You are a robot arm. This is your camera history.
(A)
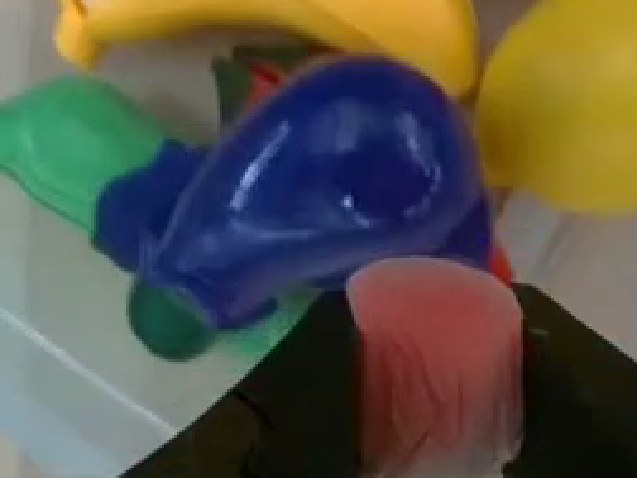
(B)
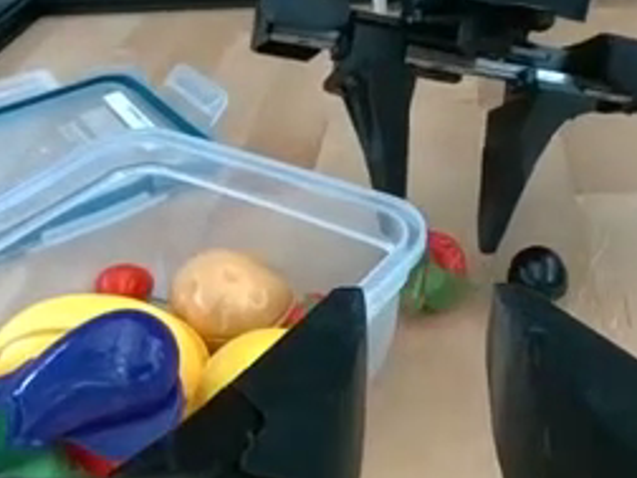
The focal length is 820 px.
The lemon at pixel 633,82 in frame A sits 13.5 cm from the camera.
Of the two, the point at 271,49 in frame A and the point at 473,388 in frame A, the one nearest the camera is the point at 473,388 in frame A.
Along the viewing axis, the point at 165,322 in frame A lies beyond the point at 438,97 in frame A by 2.3 cm.
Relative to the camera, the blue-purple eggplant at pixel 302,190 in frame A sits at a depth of 13.0 cm.
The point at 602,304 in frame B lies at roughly 34.8 cm from the camera.
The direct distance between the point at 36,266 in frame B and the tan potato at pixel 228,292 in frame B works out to 13.1 cm.
